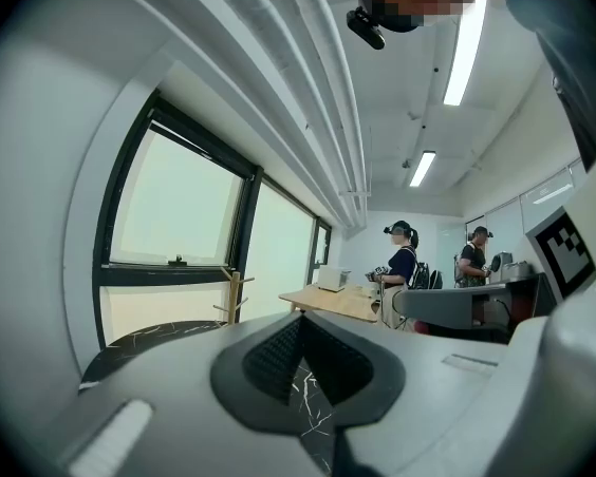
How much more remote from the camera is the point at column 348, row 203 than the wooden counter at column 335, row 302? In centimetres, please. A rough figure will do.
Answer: 119 cm
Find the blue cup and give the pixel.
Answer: Not visible
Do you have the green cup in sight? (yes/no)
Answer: No
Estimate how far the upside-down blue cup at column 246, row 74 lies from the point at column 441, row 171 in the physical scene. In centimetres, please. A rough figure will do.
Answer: No upside-down blue cup visible
